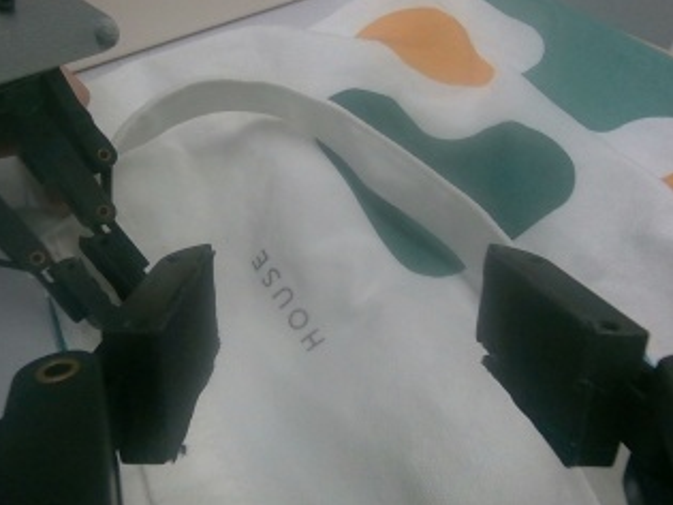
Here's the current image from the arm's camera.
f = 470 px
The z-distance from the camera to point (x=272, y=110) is 8.6 in.
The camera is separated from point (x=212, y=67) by 10.1 in.
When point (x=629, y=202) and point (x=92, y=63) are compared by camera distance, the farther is point (x=92, y=63).
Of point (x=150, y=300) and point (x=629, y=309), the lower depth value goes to point (x=150, y=300).
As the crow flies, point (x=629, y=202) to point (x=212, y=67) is 8.5 in.
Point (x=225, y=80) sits 8.2 in from the camera.
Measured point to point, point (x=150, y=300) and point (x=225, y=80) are 6.4 in apart.
